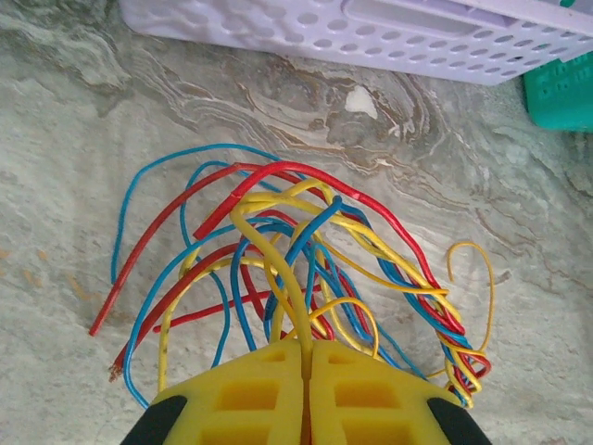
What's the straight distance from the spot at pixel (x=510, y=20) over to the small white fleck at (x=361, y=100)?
~8.0 cm

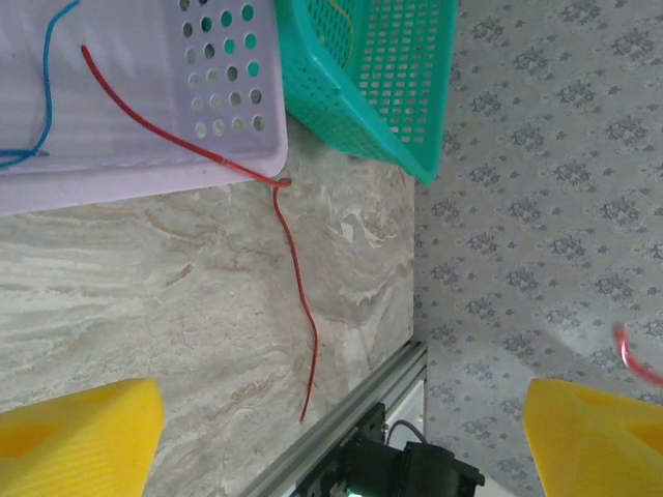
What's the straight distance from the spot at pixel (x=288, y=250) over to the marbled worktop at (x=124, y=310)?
~16.4 cm

